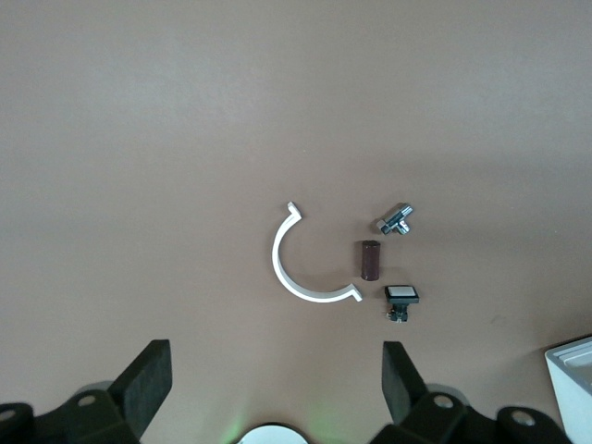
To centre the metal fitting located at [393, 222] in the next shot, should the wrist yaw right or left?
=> right
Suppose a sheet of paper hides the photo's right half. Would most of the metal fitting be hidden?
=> yes
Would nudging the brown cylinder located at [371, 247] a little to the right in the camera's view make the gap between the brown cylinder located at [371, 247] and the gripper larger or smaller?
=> larger
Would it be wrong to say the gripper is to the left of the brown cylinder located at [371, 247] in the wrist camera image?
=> no
